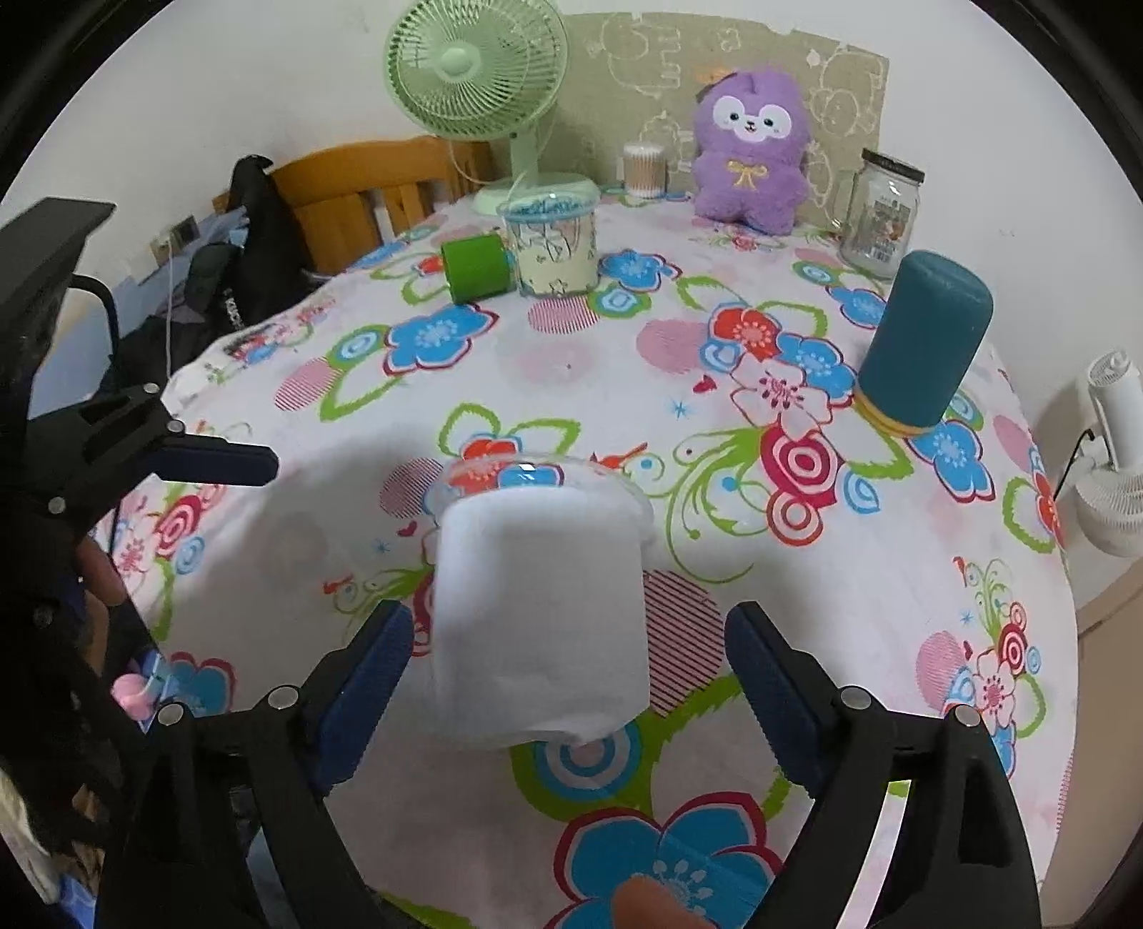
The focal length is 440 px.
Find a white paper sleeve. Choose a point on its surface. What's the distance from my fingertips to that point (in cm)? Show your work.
Where the fingertips would meet: at (572, 609), depth ≈ 12.9 cm
White paper sleeve: at (543, 608), depth ≈ 11.5 cm
Forward = object depth - fingertip depth = 11.5 - 12.9 = -1.4 cm
Right of the fingertips ≈ -0.8 cm
Down from the fingertips ≈ -0.4 cm
Straight-line distance = √(forward² + right² + down²) = √((-1.4)² + (-0.8)² + (-0.4)²) = 1.7 cm
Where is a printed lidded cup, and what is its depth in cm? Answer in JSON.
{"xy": [551, 240], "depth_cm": 27.2}
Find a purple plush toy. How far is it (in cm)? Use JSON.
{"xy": [751, 151], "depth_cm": 34.6}
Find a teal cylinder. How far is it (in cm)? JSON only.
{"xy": [926, 351], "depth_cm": 17.0}
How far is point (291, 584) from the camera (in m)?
0.182
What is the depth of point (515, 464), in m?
0.218
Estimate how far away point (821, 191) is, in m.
0.407
